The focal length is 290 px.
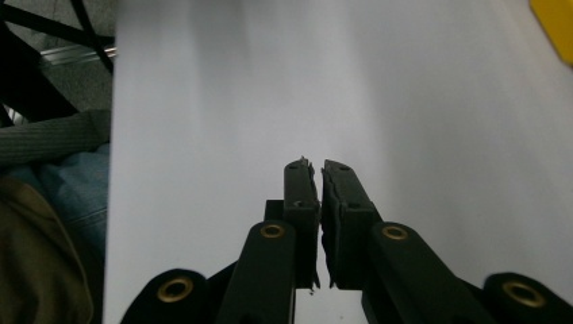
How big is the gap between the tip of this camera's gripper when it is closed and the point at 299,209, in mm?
39

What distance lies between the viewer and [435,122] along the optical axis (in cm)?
18.0

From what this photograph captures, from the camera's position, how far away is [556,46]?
7.25 inches

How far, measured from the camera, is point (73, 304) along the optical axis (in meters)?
0.247

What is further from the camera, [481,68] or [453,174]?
[481,68]

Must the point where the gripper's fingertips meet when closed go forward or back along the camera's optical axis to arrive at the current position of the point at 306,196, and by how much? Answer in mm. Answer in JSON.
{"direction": "back", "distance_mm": 33}

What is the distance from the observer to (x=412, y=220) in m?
0.162

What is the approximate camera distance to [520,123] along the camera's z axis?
17.2 centimetres

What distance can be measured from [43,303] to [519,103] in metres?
0.379

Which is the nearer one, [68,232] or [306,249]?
[306,249]

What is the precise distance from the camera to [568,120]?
0.554ft

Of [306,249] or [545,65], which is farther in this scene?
[545,65]

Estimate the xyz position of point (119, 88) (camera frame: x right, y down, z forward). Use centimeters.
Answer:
(-12.7, -5.6, 22.2)

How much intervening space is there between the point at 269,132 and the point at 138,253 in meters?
0.109

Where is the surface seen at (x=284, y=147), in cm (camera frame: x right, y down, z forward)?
(-0.1, -0.9, 18.8)

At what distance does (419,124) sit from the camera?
0.181 meters

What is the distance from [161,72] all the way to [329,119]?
13.4 cm

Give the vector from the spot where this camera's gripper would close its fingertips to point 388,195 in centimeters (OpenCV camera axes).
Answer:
(5.0, 1.3, 5.6)

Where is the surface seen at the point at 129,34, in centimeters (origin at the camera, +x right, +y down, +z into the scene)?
(-13.0, -10.6, 24.1)

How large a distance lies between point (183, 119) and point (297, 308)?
0.143 metres

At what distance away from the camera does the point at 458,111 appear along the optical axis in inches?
7.11

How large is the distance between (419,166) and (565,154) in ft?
0.256

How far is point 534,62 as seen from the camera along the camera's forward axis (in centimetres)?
18.5

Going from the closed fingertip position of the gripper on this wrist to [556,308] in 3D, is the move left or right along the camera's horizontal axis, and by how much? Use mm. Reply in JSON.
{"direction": "right", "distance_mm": 37}

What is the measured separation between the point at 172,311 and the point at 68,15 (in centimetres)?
150.4

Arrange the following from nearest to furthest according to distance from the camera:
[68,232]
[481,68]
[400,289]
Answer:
[400,289] < [481,68] < [68,232]

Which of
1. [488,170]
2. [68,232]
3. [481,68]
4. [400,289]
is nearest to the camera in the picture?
[400,289]
